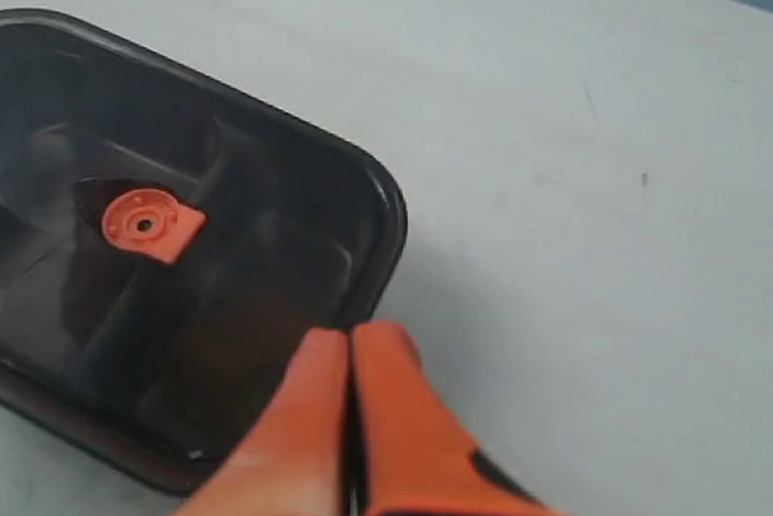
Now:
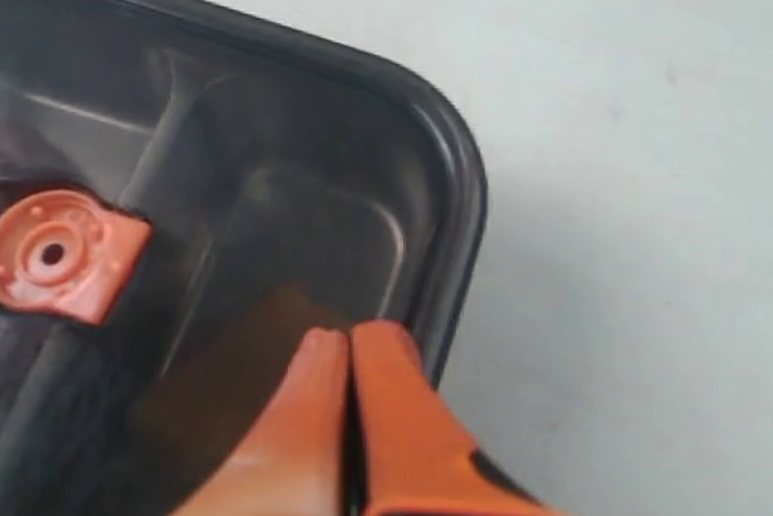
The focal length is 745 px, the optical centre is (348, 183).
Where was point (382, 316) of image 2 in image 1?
[338, 313]
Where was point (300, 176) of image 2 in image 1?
[291, 220]
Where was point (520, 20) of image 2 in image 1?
[446, 139]
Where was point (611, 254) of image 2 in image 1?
[492, 292]
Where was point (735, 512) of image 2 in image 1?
[558, 460]
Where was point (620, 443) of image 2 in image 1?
[487, 411]
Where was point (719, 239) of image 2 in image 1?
[563, 289]
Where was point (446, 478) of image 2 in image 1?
on the gripper
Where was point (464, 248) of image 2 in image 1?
[393, 250]
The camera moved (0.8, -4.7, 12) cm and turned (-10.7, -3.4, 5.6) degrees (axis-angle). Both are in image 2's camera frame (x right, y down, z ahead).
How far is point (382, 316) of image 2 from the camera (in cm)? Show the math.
Match in image 1: (338, 313)
Lens distortion: small
Without the rotation = (338, 313) rotated by (10.7, 3.4, -5.6) degrees = (388, 171)
Disparity in y = 171 - 316 = -145 px
Pixels from centre = 171 - 183 = -12 px
Depth = (focal length * move down - pixels from centre * move ahead) / disparity = (745 * (-4.7) - (-12) * 12) / (-145) = (-3501.5 - (-144)) / (-145) = -3357.5 / (-145) = 23.2 cm
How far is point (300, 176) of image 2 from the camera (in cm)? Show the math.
Match in image 1: (291, 220)
Lens distortion: small
Without the rotation = (291, 220) rotated by (10.7, 3.4, -5.6) degrees = (332, 84)
Disparity in y = 84 - 176 = -92 px
Pixels from centre = 84 - 183 = -99 px
Depth = (focal length * move down - pixels from centre * move ahead) / disparity = (745 * (-4.7) - (-99) * 12) / (-92) = (-3501.5 - (-1188)) / (-92) = -2313.5 / (-92) = 25.1 cm
